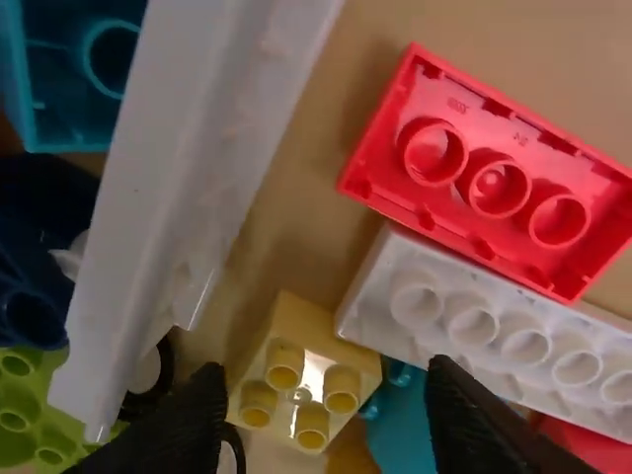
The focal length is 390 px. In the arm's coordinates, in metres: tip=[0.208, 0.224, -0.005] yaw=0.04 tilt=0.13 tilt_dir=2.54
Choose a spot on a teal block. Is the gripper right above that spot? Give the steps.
Teal block: at (403, 434)
Spot straight below the gripper: (328, 369)
Gap right in the image ≈ 0.021 m
Gap up in the image ≈ -0.022 m
Image right, in the arm's axes = (cos(yaw), sin(yaw)) = (cos(0.04), sin(0.04)) = (0.999, 0.040)
Image up, in the arm's axes = (-sin(yaw), cos(yaw)) = (-0.040, 0.999)
Move = gap right * image right + gap up * image up = 0.021 * (0.999, 0.040) + (-0.022) * (-0.040, 0.999) = (0.022, -0.021) m
Target = tip + move = (0.208, 0.224) + (0.022, -0.021) = (0.230, 0.203) m
Length of the move = sqrt(0.022^2 + (-0.021)^2) = 0.030 m
Lined up (within 0.02 m)? 0.030 >= 0.02, so no
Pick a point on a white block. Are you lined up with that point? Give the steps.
White block: at (464, 314)
Spot straight below the gripper: (328, 369)
Gap right in the image ≈ 0.034 m
Gap up in the image ≈ 0.015 m
Image right, in the arm's axes = (cos(yaw), sin(yaw)) = (cos(0.04), sin(0.04)) = (0.999, 0.040)
Image up, in the arm's axes = (-sin(yaw), cos(yaw)) = (-0.040, 0.999)
Move = gap right * image right + gap up * image up = 0.034 * (0.999, 0.040) + 0.015 * (-0.040, 0.999) = (0.033, 0.016) m
Target = tip + move = (0.208, 0.224) + (0.033, 0.016) = (0.241, 0.240) m
Length of the move = sqrt(0.033^2 + 0.016^2) = 0.037 m
Lined up (within 0.02 m)? 0.037 >= 0.02, so no
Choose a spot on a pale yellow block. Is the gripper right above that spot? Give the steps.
Pale yellow block: at (287, 332)
Spot straight below the gripper: (328, 369)
Gap right in the image ≈ -0.010 m
Gap up in the image ≈ 0.009 m
Image right, in the arm's axes = (cos(yaw), sin(yaw)) = (cos(0.04), sin(0.04)) = (0.999, 0.040)
Image up, in the arm's axes = (-sin(yaw), cos(yaw)) = (-0.040, 0.999)
Move = gap right * image right + gap up * image up = -0.010 * (0.999, 0.040) + 0.009 * (-0.040, 0.999) = (-0.010, 0.009) m
Target = tip + move = (0.208, 0.224) + (-0.010, 0.009) = (0.198, 0.233) m
Length of the move = sqrt((-0.010)^2 + 0.009^2) = 0.013 m
Lined up (within 0.02 m)? 0.013 < 0.02, so yes
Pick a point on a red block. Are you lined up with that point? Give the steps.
Red block: at (478, 183)
Spot straight below the gripper: (328, 369)
Gap right in the image ≈ 0.033 m
Gap up in the image ≈ 0.047 m
Image right, in the arm's axes = (cos(yaw), sin(yaw)) = (cos(0.04), sin(0.04)) = (0.999, 0.040)
Image up, in the arm's axes = (-sin(yaw), cos(yaw)) = (-0.040, 0.999)
Move = gap right * image right + gap up * image up = 0.033 * (0.999, 0.040) + 0.047 * (-0.040, 0.999) = (0.031, 0.048) m
Target = tip + move = (0.208, 0.224) + (0.031, 0.048) = (0.239, 0.272) m
Length of the move = sqrt(0.031^2 + 0.048^2) = 0.057 m
Lined up (within 0.02 m)? 0.057 >= 0.02, so no
